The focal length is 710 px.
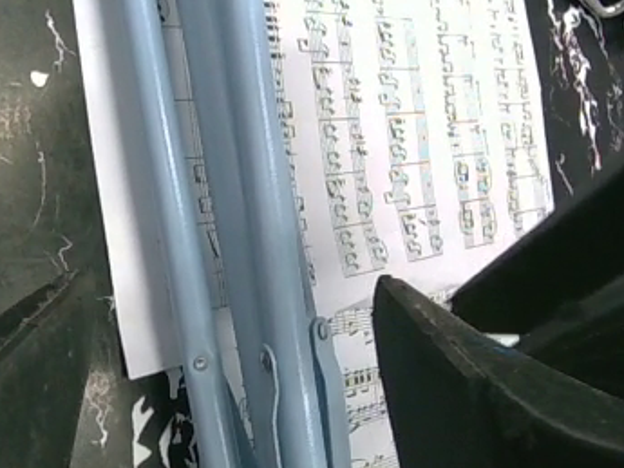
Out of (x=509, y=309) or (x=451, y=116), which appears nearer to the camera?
(x=509, y=309)

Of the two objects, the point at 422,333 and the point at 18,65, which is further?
the point at 18,65

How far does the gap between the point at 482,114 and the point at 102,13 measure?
0.720 feet

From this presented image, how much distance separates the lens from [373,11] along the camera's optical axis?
33.1cm

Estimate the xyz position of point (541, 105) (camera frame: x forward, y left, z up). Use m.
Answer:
(0.427, -0.134, 0.076)

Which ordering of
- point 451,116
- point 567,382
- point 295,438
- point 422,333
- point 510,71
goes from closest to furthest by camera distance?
point 567,382
point 422,333
point 295,438
point 451,116
point 510,71

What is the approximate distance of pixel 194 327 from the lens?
231 mm

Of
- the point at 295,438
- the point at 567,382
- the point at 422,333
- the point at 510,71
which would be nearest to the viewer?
the point at 567,382

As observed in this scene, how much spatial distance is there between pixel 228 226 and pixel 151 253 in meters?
0.038

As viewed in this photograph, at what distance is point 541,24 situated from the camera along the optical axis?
0.446m

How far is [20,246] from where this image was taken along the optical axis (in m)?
0.213

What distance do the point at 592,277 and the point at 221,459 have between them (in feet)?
0.426

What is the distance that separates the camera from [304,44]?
30.1 cm

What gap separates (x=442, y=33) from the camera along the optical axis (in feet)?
1.197

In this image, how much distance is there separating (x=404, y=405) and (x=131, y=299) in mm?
135

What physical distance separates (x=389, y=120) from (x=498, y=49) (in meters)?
0.100

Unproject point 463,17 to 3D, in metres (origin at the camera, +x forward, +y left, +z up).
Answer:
(0.378, -0.079, 0.114)

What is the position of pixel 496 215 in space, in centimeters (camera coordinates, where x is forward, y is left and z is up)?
(39.0, -9.8, 1.0)

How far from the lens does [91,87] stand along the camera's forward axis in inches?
9.15

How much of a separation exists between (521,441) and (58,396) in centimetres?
7.9

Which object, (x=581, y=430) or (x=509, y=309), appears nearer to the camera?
(x=581, y=430)

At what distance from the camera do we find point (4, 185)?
8.28 inches

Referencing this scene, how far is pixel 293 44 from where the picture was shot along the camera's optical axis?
0.297 meters
